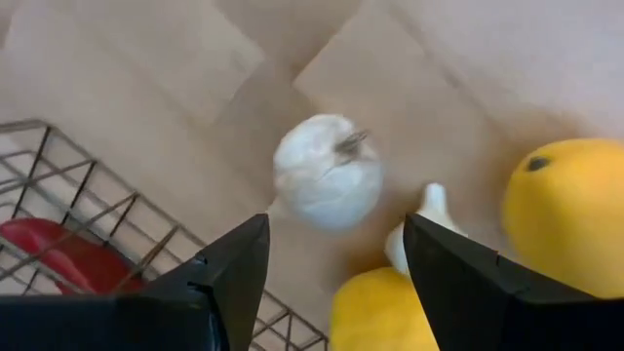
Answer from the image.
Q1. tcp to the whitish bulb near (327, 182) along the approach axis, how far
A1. 0.8 cm

